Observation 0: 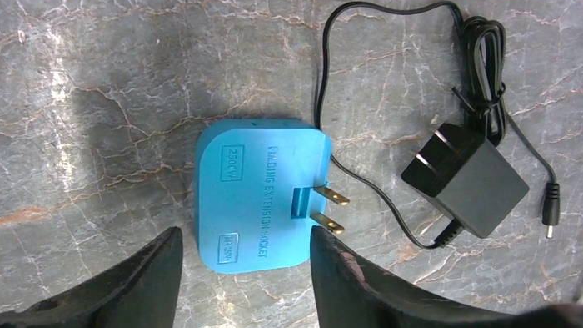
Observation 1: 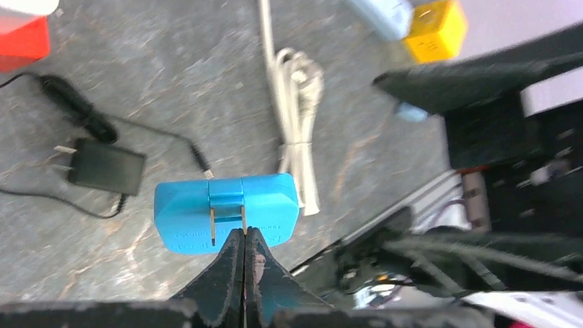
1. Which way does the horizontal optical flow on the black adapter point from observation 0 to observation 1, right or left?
left
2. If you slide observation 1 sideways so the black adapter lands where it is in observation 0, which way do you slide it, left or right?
right
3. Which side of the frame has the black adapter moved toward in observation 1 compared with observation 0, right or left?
left
